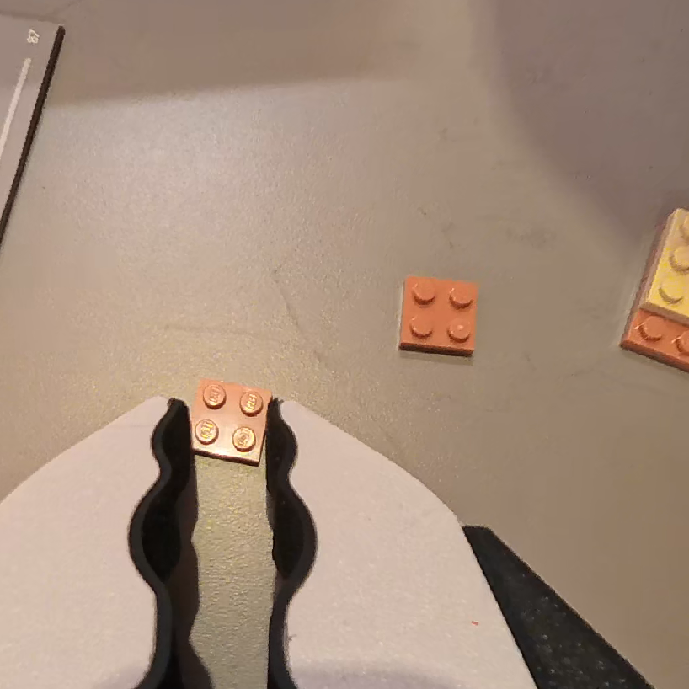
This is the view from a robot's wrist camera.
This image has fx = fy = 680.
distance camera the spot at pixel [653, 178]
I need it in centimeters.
18.3 cm
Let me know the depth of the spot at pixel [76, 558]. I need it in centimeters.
7.9 cm
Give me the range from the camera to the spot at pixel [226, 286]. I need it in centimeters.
15.7 cm
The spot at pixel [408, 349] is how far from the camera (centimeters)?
15.7 cm
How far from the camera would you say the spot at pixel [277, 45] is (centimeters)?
18.4 cm
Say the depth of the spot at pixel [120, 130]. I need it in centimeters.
16.8 cm
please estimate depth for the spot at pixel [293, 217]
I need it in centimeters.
16.6 cm
